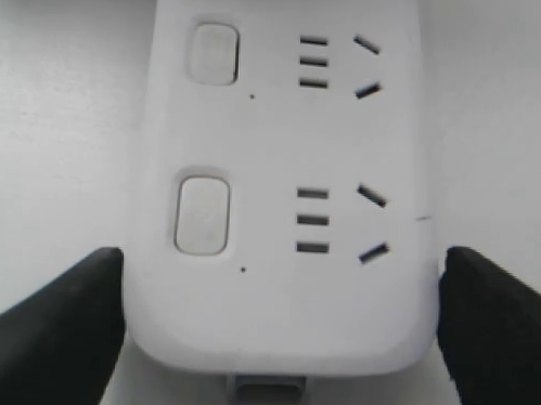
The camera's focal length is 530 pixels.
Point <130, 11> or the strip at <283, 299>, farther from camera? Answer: point <130, 11>
